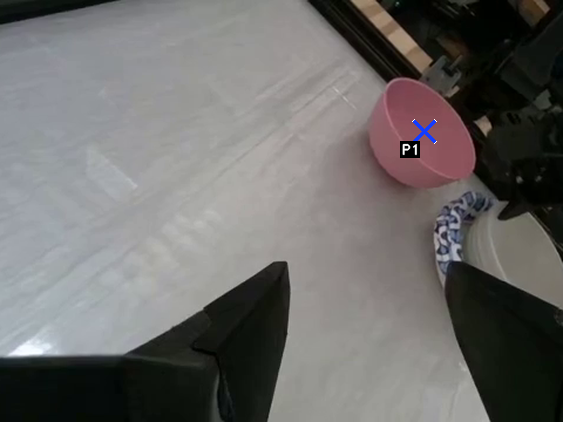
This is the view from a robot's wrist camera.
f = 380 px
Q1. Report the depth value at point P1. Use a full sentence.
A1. Seen from the camera, point P1 lies at a depth of 51.9 centimeters.

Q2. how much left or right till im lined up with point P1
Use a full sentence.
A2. Relative to the jaws, the side-to-side position of point P1 is 11.2 centimeters right.

